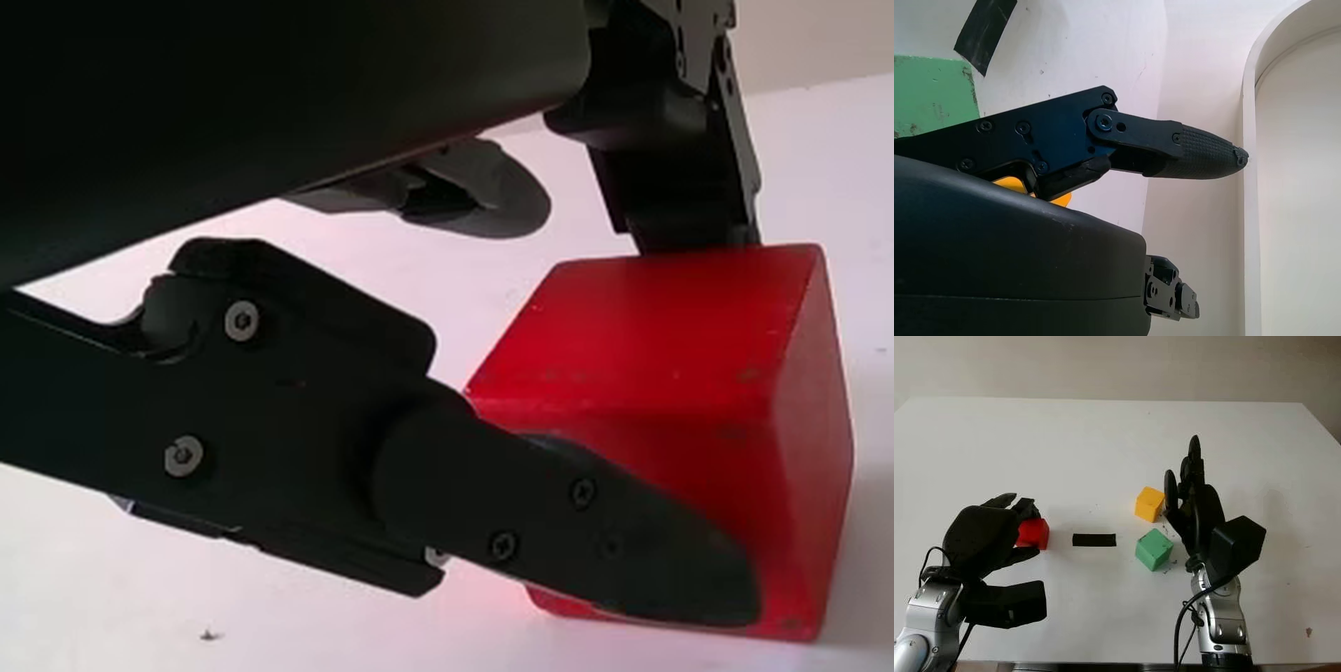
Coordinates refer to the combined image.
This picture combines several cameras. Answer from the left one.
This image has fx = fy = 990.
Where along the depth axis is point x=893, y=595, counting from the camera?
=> 14.0 cm
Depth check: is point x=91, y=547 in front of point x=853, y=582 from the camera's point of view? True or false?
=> false
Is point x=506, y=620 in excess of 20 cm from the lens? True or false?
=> false
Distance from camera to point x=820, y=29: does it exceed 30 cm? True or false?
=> true
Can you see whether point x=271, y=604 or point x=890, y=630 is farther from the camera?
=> point x=271, y=604
